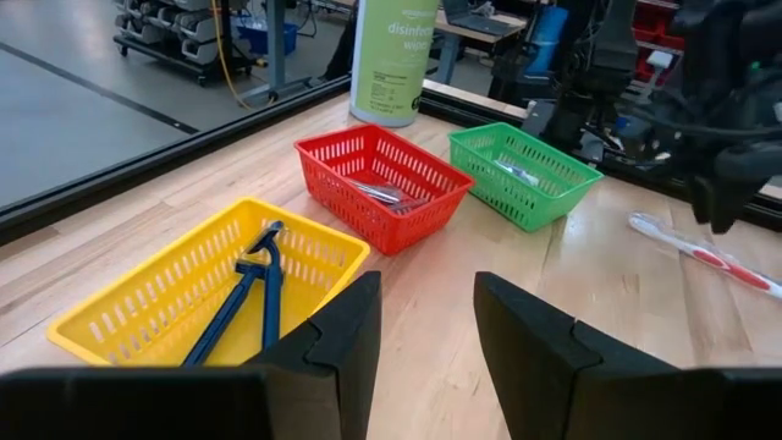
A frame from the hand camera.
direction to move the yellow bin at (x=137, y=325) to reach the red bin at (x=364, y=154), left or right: right
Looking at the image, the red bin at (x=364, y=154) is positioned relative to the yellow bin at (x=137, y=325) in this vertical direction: up.
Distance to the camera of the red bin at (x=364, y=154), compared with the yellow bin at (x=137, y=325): farther.
